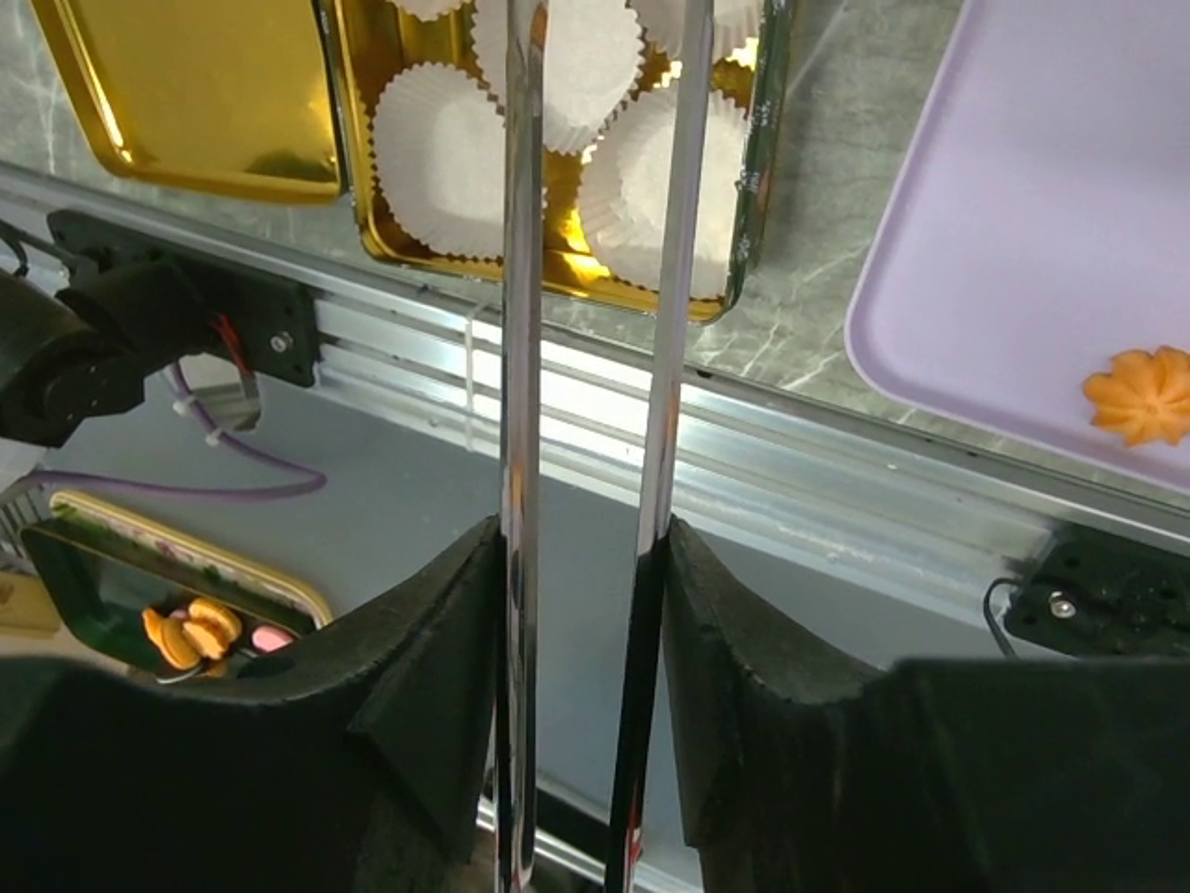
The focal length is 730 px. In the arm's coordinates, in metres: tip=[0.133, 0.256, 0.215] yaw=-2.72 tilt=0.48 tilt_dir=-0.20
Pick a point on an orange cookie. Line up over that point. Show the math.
Orange cookie: at (1142, 399)
Spot straight below the gripper: (791, 229)
Error right in the image ≈ 0.142 m
Error up in the image ≈ -0.044 m
Image right, in the arm's axes = (cos(yaw), sin(yaw)) = (cos(-2.72), sin(-2.72)) = (-0.912, -0.409)
Image up, in the arm's axes = (-sin(yaw), cos(yaw)) = (0.409, -0.912)
Move = error right × image right + error up × image up = 0.142 × (-0.912, -0.409) + (-0.044) × (0.409, -0.912) = (-0.147, -0.018) m
Target = tip + move = (0.133, 0.256) + (-0.147, -0.018) = (-0.014, 0.238) m
Length of the move = √((-0.147)² + (-0.018)²) = 0.148 m
Already lined up (within 0.02 m)? 0.148 ≥ 0.02, so no
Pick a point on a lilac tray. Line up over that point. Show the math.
Lilac tray: at (1031, 255)
Spot straight below the gripper: (791, 229)
Error right in the image ≈ 0.091 m
Error up in the image ≈ 0.002 m
Image right, in the arm's axes = (cos(yaw), sin(yaw)) = (cos(-2.72), sin(-2.72)) = (-0.912, -0.409)
Image up, in the arm's axes = (-sin(yaw), cos(yaw)) = (0.409, -0.912)
Move = error right × image right + error up × image up = 0.091 × (-0.912, -0.409) + 0.002 × (0.409, -0.912) = (-0.082, -0.039) m
Target = tip + move = (0.133, 0.256) + (-0.082, -0.039) = (0.051, 0.217) m
Length of the move = √((-0.082)² + (-0.039)²) = 0.091 m
Already lined up (within 0.02 m)? 0.091 ≥ 0.02, so no
